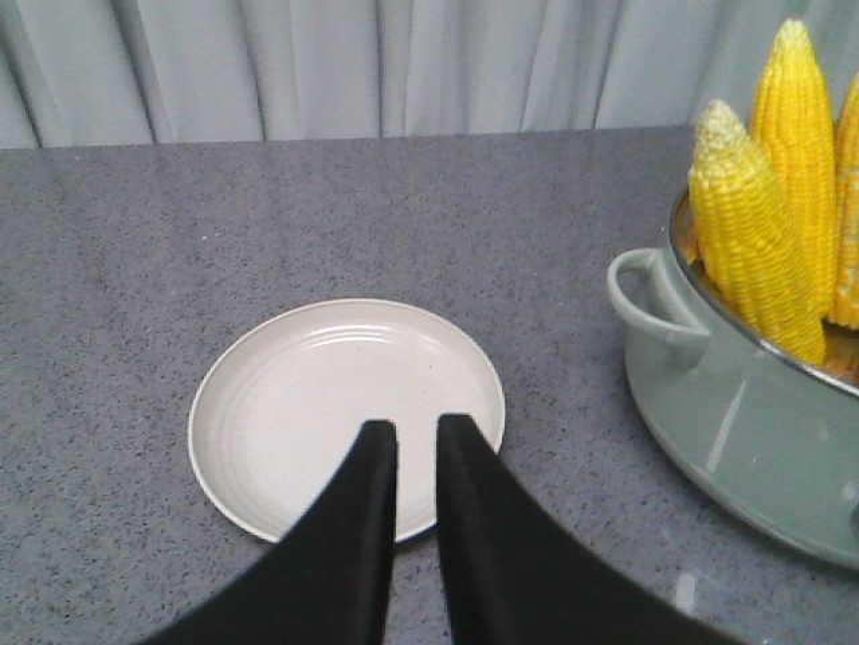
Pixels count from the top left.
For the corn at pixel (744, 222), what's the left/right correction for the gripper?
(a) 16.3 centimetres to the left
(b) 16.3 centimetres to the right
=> b
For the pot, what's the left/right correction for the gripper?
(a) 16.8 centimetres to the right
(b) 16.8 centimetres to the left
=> a
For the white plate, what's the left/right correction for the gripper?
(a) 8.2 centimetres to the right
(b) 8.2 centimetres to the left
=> b
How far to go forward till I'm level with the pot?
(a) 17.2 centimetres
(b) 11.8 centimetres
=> a
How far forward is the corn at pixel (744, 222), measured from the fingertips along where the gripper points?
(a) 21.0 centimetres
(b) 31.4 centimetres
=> a
